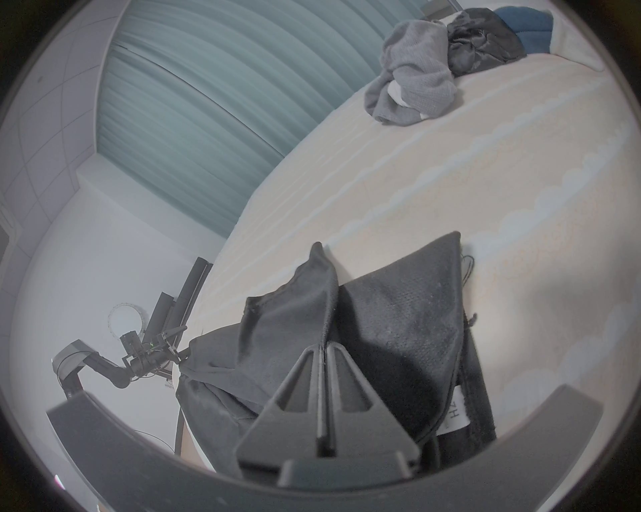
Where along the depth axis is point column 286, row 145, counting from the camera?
I'd estimate 132.1 centimeters.
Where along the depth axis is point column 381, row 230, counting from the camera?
I'd estimate 13.8 centimeters.
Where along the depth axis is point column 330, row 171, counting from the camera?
I'd estimate 29.5 centimeters.
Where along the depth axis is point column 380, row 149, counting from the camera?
I'd estimate 20.7 centimeters.
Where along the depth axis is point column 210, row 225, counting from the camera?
I'd estimate 223.8 centimeters.
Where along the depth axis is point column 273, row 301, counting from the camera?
I'd estimate 18.5 centimeters.
